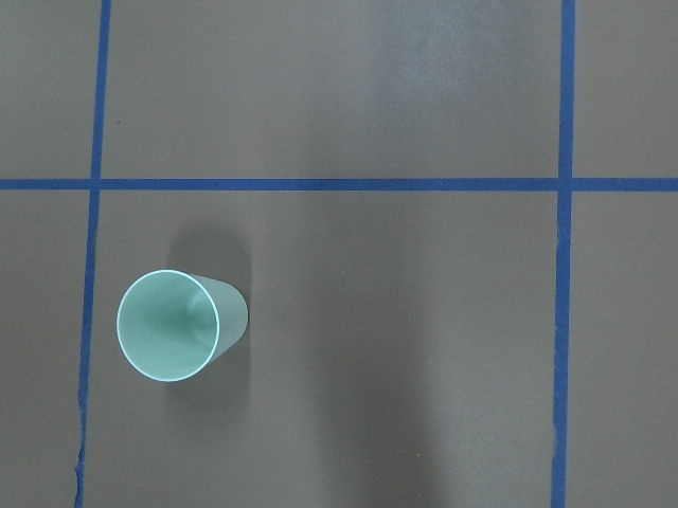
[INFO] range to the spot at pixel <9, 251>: 462 mm
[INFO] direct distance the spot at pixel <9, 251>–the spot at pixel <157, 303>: 191 mm
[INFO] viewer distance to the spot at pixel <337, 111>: 409 mm
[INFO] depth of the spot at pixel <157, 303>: 385 mm
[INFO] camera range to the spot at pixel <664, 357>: 358 mm
